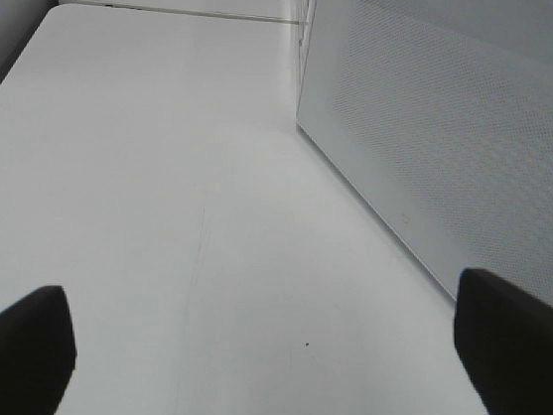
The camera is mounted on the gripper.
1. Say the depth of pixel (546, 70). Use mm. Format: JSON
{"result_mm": 252}
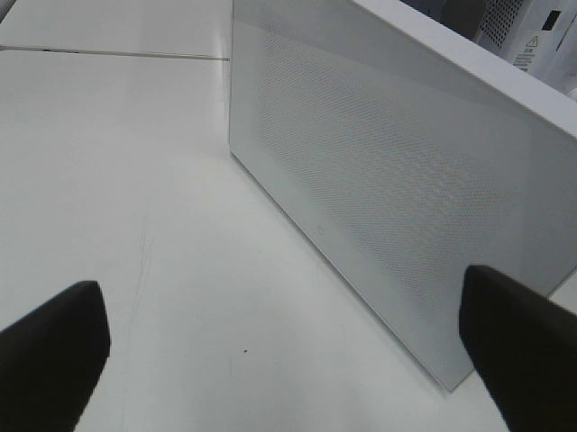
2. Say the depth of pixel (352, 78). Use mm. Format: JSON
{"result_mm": 292}
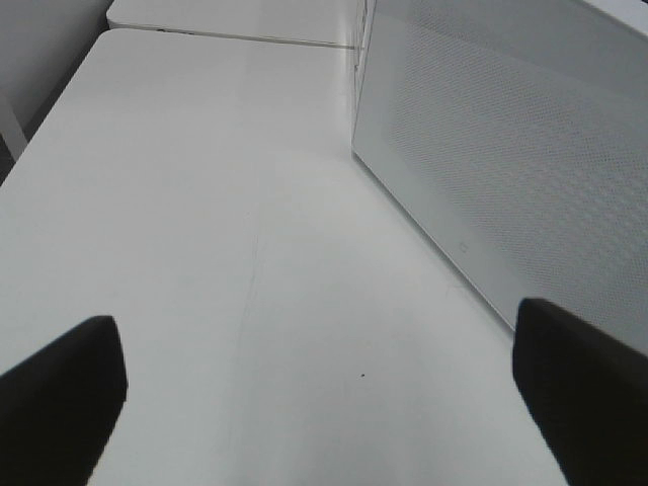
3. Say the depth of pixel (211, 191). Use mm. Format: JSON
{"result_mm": 476}
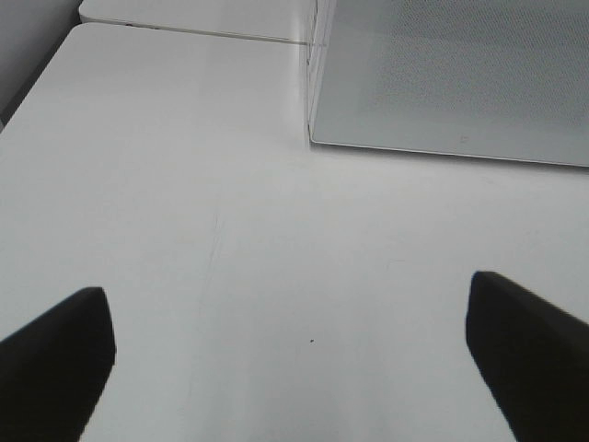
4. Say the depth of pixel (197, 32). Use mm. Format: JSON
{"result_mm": 668}
